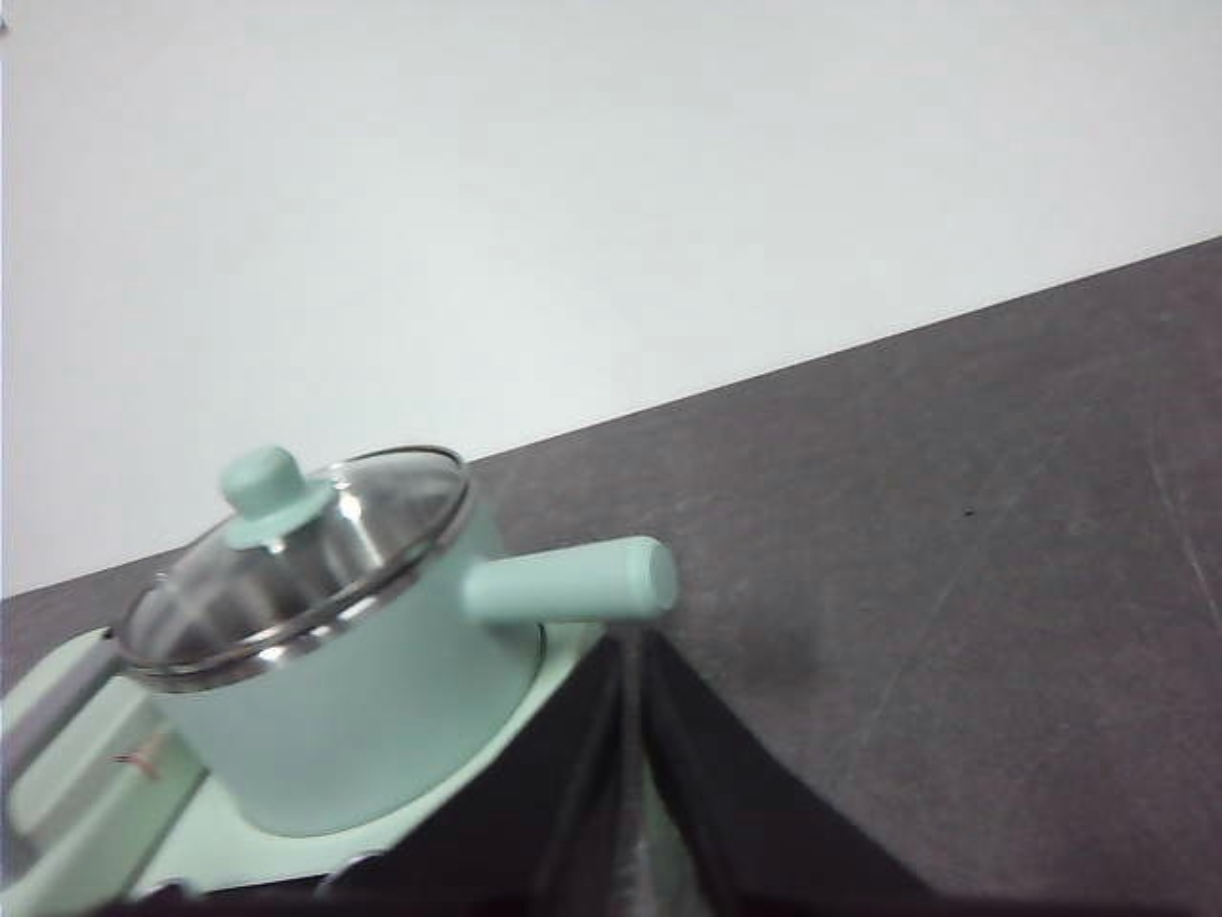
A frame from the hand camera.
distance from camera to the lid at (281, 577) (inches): 13
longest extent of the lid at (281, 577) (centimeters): 15
